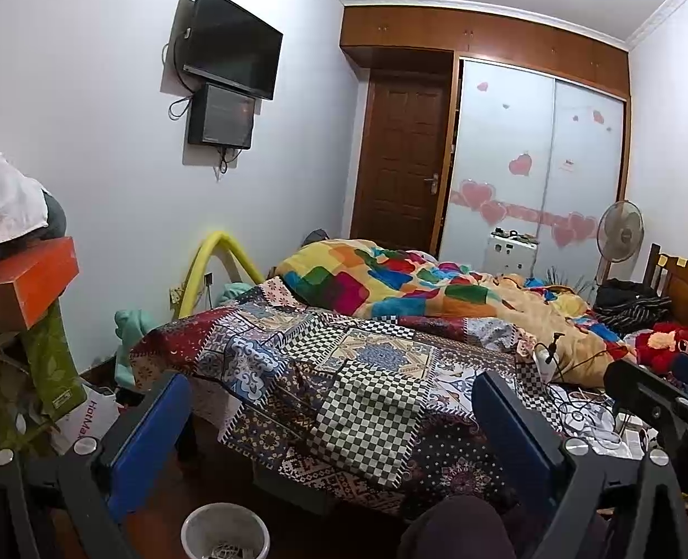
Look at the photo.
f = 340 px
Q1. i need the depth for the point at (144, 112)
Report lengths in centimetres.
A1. approx. 105 centimetres

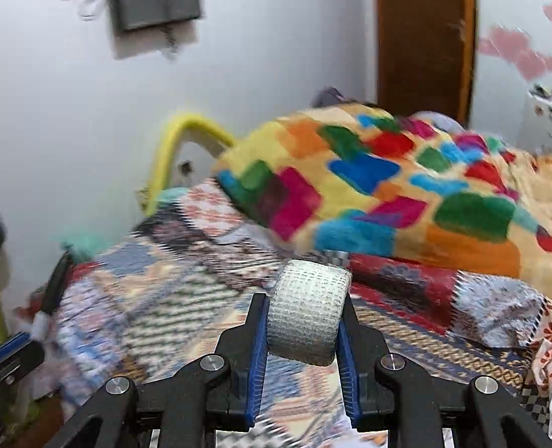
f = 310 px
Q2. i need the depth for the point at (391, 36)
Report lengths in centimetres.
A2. approx. 221 centimetres

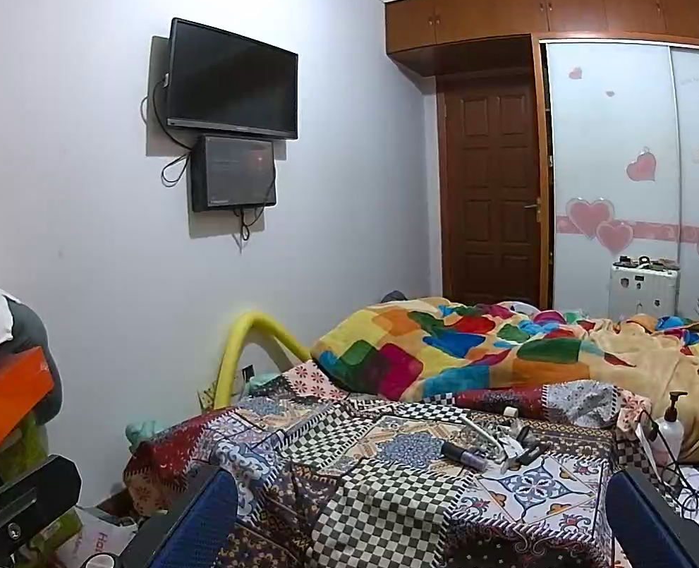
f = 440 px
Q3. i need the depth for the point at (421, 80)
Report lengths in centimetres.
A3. approx. 319 centimetres

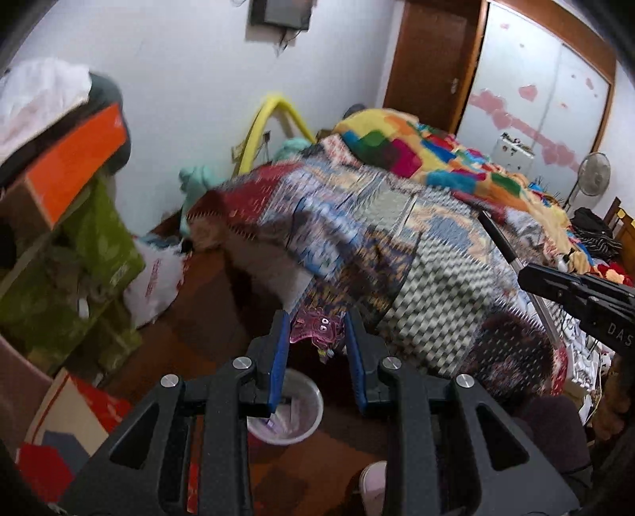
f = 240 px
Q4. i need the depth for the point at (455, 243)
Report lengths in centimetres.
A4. approx. 48 centimetres

